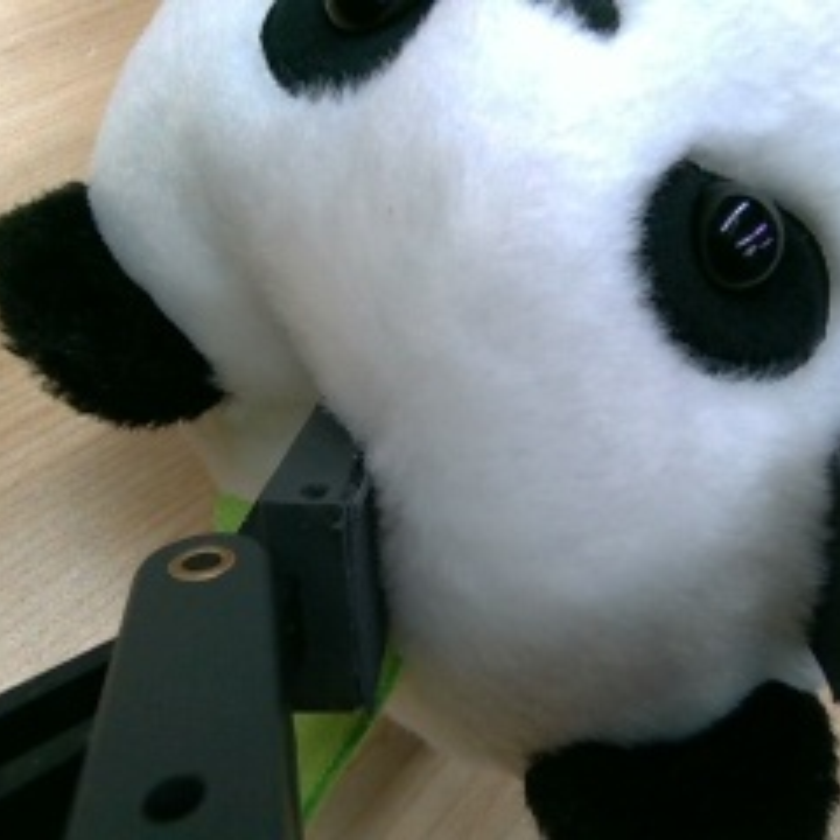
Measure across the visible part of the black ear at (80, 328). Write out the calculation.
Real size ≈ 1.8 cm
Opposite edges: (31, 363), (140, 287)
Size in pixels = √((140 − 31)² + (363 − 287)²) = 133 px
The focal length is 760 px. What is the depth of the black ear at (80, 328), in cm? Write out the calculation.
Distance from the camera = focal length × real size ÷ size in pixels = 760 × 1.8 ÷ 133 = 10.3 cm
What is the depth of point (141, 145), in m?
0.096
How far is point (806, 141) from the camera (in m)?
0.080
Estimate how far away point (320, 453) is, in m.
0.084
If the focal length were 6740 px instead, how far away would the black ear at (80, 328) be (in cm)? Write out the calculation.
Distance from the camera = focal length × real size ÷ size in pixels = 6740 × 1.8 ÷ 133 = 91.2 cm
